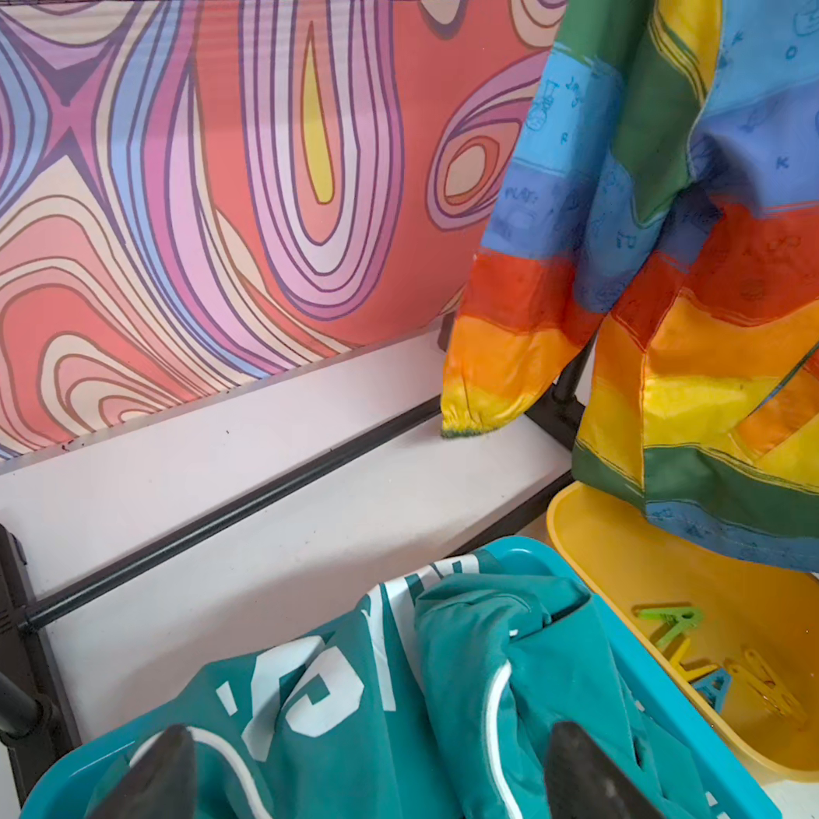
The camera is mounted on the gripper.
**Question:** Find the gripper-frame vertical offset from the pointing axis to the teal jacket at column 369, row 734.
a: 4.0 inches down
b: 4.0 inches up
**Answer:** a

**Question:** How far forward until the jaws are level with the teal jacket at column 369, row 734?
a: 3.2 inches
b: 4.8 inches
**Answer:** a

